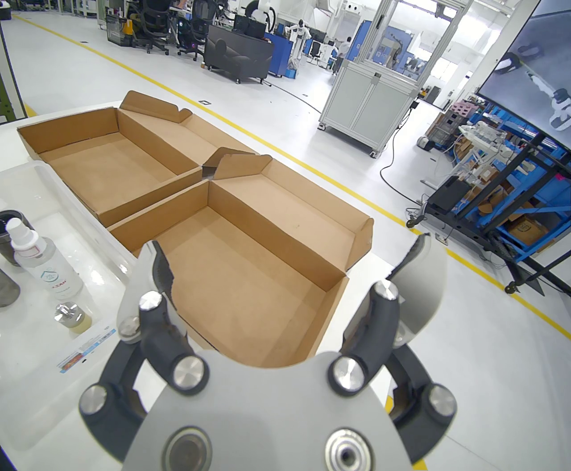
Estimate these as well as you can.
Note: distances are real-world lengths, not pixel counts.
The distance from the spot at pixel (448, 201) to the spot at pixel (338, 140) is 1.39 metres.
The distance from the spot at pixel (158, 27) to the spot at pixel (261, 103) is 2.29 metres.
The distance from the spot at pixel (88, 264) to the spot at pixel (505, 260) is 2.62 metres.
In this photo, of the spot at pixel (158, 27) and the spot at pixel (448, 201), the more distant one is the spot at pixel (158, 27).
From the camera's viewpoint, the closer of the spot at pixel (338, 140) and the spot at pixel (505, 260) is the spot at pixel (505, 260).
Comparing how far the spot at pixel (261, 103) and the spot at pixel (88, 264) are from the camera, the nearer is the spot at pixel (88, 264).
